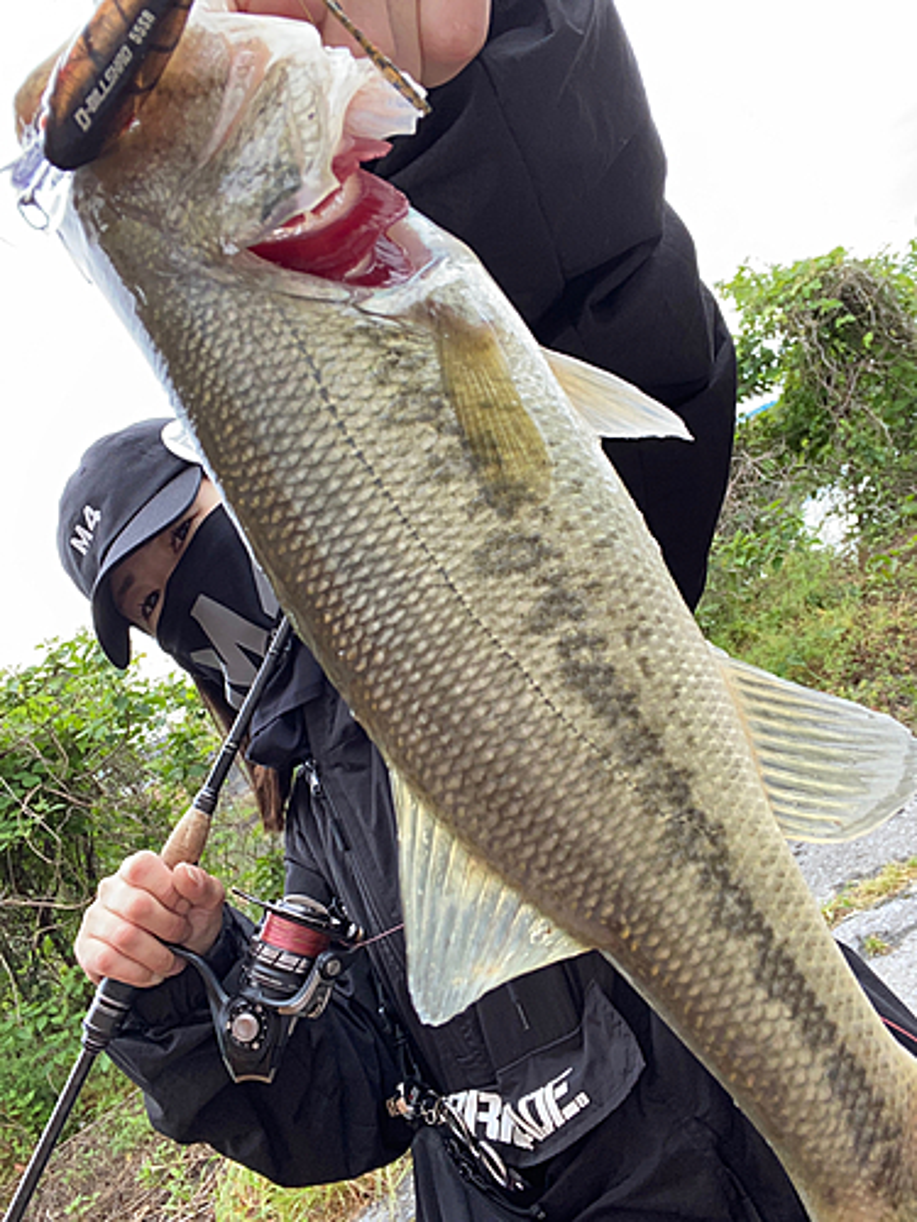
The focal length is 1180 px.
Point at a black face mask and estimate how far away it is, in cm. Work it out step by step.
Pixel: (218, 609)
Endpoints: (213, 512), (233, 707)
Size in pixels = √((233 − 213)² + (707 − 512)²) = 196 px
Physical size ≈ 15.1 cm
Distance = focal length × physical size / size in pixels = 1180 × 15.1 / 196 = 90.9 cm
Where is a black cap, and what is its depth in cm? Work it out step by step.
Pixel: (123, 512)
Endpoints: (99, 641), (160, 419)
Size in pixels = √((160 − 99)² + (641 − 419)²) = 230 px
Physical size ≈ 17.9 cm
Distance = focal length × physical size / size in pixels = 1180 × 17.9 / 230 = 91.8 cm
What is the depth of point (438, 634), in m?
0.545
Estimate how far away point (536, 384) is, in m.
0.574
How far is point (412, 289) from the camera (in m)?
0.568
